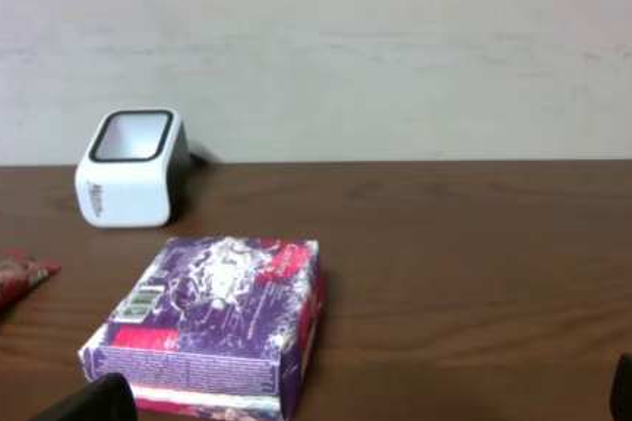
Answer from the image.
Prompt: If the goal is alignment with the long red-brown candy bar wrapper, is the correct sideways move for the gripper right or left?
Response: Left

Prompt: Versus the long red-brown candy bar wrapper, is the box @ <205, 338> further right or further left in the image?
Response: Right

Prompt: Does a 8 cm forward stroke of the gripper leave the fingertips short of the box @ <205, 338>?
Response: Yes

